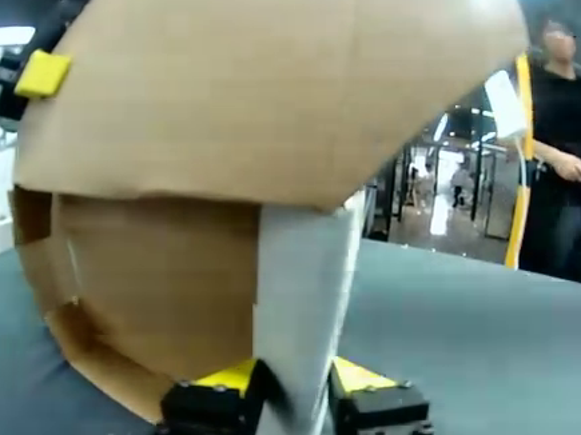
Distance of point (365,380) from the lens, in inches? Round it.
3 in
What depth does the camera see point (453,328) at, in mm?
231 mm
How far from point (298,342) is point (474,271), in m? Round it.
0.44 m
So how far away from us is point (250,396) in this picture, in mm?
76 mm
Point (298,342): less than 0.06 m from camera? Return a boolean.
false
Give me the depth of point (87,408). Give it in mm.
114 mm
